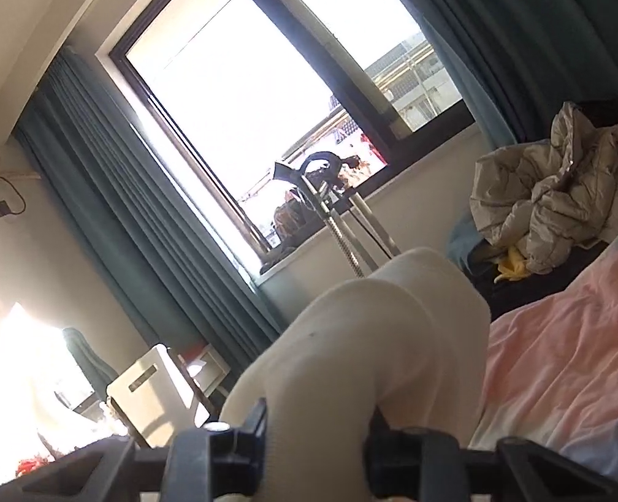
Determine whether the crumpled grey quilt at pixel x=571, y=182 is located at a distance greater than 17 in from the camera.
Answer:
yes
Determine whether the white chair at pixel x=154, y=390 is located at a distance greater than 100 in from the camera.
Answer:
no
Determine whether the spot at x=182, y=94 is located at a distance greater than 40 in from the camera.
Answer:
yes
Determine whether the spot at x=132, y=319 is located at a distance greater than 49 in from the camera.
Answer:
yes
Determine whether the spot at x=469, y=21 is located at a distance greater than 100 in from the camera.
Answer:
no
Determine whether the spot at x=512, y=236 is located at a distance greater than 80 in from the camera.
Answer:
no
